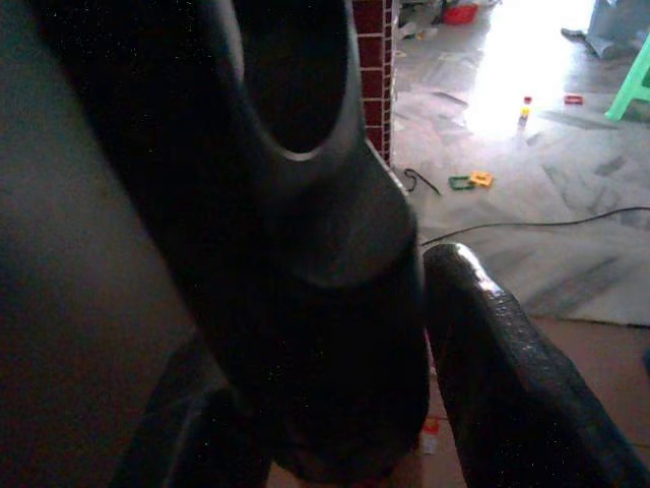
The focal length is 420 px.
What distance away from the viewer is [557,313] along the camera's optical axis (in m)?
0.958

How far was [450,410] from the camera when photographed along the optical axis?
7.5 cm

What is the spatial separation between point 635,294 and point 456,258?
1.141m

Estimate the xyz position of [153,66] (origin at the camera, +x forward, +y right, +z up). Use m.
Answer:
(0.042, -0.017, 0.018)

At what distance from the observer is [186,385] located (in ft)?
0.210

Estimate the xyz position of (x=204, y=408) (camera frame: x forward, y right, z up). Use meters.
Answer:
(0.060, -0.017, -0.023)

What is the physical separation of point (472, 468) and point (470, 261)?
37 millimetres

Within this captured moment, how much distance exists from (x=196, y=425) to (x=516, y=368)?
0.152ft

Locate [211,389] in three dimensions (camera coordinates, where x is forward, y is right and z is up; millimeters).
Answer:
(62, -17, -21)

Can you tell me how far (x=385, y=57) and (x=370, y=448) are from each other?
0.683 metres

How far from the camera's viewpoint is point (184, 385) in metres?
0.064

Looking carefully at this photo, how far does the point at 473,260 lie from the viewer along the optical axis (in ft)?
0.277

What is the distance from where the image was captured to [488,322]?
0.216 ft

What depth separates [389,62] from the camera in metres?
0.666

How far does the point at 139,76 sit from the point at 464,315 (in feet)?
0.197

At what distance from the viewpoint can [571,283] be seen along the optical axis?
1.018 meters

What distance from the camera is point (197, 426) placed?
5.9 cm
